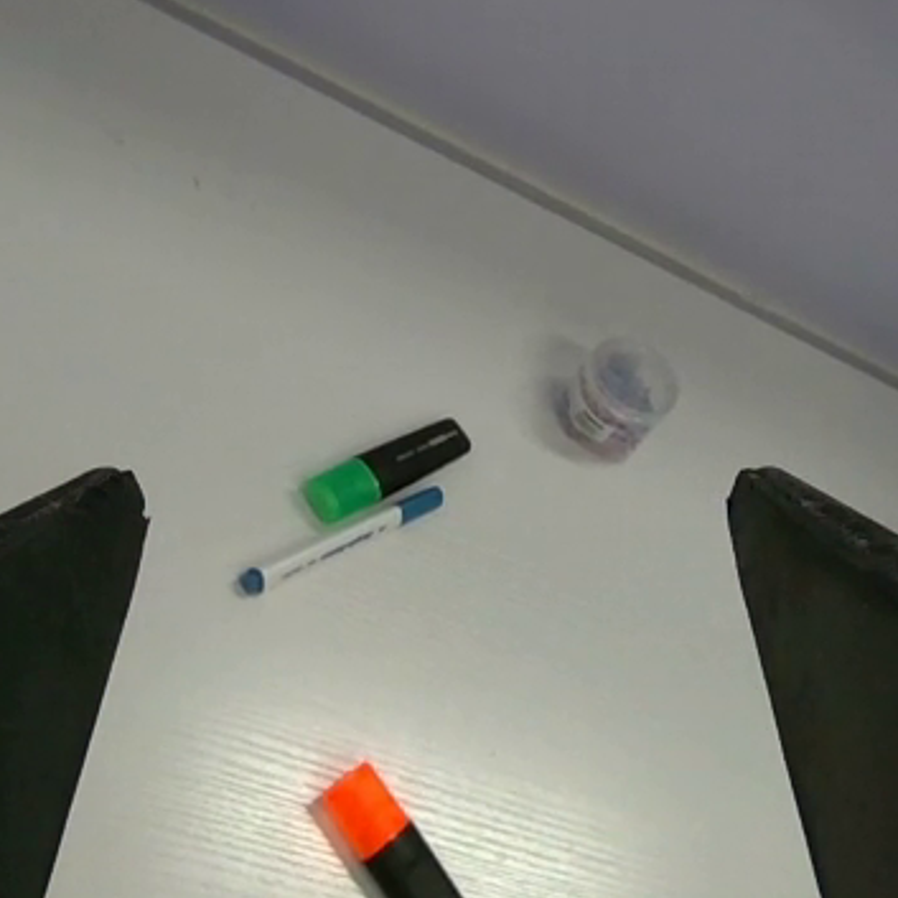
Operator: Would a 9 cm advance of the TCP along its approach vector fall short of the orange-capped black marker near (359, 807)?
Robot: Nope.
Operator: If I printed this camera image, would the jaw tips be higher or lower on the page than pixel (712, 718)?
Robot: Higher.
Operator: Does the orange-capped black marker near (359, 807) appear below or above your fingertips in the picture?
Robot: Below.
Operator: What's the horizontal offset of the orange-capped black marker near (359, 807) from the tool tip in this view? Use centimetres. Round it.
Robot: 4 left
